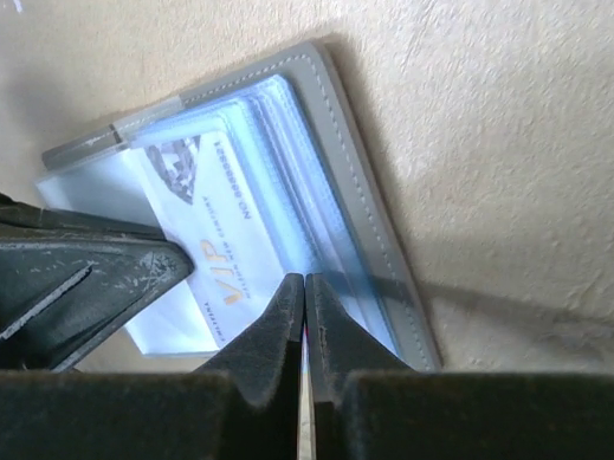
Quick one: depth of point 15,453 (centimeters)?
Its depth is about 3.1 centimeters.
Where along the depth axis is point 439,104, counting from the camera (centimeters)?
Approximately 11.7 centimeters.
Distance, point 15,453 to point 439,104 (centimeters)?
Around 10.7 centimeters.
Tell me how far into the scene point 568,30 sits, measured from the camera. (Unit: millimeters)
I'd estimate 95 millimeters.
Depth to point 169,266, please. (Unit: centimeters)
I'd estimate 18.2 centimeters.
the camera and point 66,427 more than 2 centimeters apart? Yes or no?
Yes
